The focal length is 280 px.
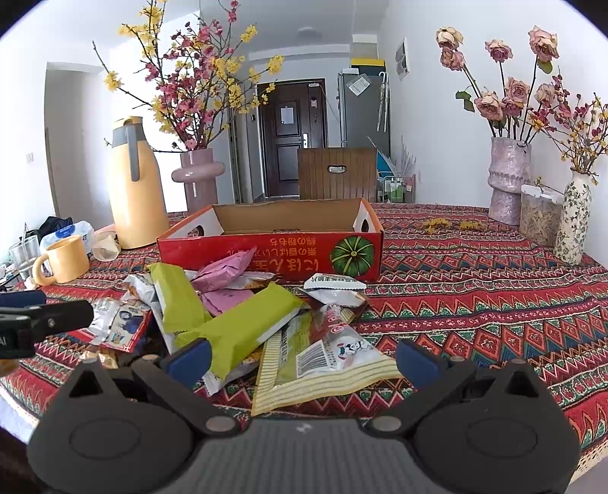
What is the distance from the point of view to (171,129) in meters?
0.58

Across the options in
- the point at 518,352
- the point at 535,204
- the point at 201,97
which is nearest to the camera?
the point at 518,352

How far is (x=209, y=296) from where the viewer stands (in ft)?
1.03

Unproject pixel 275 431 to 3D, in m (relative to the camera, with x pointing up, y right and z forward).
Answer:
(-0.033, -0.006, 0.053)

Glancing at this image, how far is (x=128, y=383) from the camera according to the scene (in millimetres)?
72

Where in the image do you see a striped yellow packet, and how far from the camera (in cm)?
(323, 365), 17.2 cm

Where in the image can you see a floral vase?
[574,224]

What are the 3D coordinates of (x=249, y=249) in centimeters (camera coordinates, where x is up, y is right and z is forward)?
(3.3, -7.3, 37.1)

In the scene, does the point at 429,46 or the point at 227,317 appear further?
the point at 429,46

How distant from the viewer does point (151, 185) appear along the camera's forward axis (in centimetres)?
55.0

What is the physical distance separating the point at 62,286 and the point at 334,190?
47.33 inches

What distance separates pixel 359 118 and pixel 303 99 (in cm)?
198.4

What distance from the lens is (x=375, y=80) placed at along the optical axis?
255.3cm

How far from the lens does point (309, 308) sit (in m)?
0.29

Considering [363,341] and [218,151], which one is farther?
[218,151]

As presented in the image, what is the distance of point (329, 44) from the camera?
10.751 ft

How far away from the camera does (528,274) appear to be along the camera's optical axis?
36.2 cm

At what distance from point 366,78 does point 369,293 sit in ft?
10.46

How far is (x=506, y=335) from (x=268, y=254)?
1.018 feet
